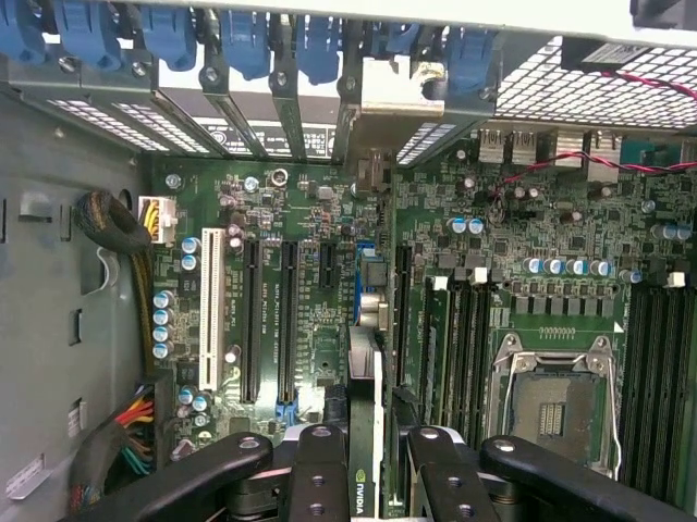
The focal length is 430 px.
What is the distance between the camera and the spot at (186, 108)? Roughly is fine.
~15 cm
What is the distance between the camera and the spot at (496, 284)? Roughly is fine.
~23 cm
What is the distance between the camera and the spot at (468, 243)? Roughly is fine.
~24 cm
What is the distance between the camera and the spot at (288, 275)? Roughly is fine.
~24 cm
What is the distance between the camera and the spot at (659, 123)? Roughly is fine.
~20 cm
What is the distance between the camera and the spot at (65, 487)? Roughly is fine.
~17 cm
